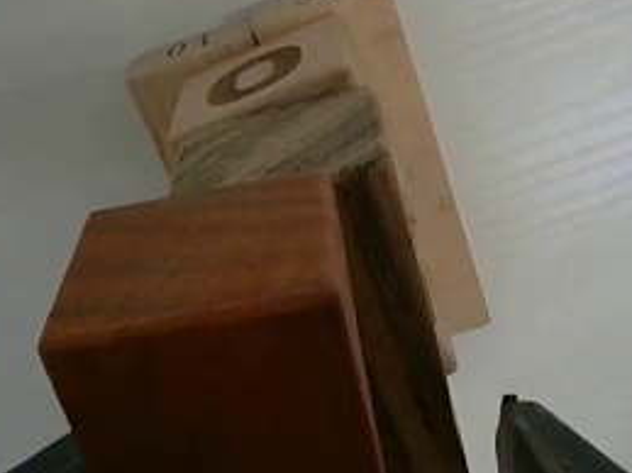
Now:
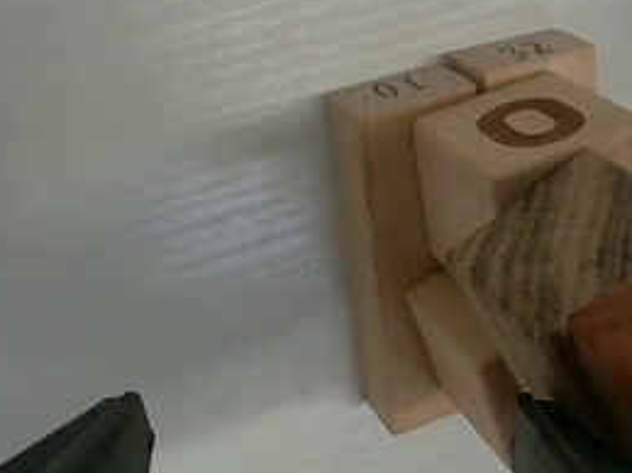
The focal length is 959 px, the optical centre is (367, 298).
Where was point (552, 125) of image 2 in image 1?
[268, 74]
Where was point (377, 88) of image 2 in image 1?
[171, 50]
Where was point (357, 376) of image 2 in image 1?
hidden
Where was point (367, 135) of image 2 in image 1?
[142, 99]
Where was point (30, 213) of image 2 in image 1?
out of view
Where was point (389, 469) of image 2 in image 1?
hidden
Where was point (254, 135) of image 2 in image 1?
[68, 106]
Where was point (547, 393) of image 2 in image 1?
moved
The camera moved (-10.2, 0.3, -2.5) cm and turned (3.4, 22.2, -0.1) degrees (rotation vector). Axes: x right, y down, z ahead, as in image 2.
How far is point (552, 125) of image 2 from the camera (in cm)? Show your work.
In image 1: (268, 74)
Lens distortion: small
With the camera's turn undone = (268, 74) rotated by (-3.4, -22.2, 0.1) degrees = (-140, 109)
Disparity in x = -140 - 552 = -692 px
Pixels from centre = -140 - 367 = -507 px
Depth = (focal length · move right - pixels from centre · move ahead) / disparity = (959 · (-10.2) - (-507) · (-2.5)) / (-692) = (-9781.8 - 1267.5) / (-692) = -11049.3 / (-692) = 16.0 cm
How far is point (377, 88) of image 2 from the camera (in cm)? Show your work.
In image 1: (171, 50)
Lens distortion: small
With the camera's turn undone = (171, 50) rotated by (-3.4, -22.2, 0.1) degrees = (-266, 72)
Disparity in x = -266 - 377 = -643 px
Pixels from centre = -266 - 367 = -633 px
Depth = (focal length · move right - pixels from centre · move ahead) / disparity = (959 · (-10.2) - (-633) · (-2.5)) / (-643) = (-9781.8 - 1582.5) / (-643) = -11364.3 / (-643) = 17.7 cm
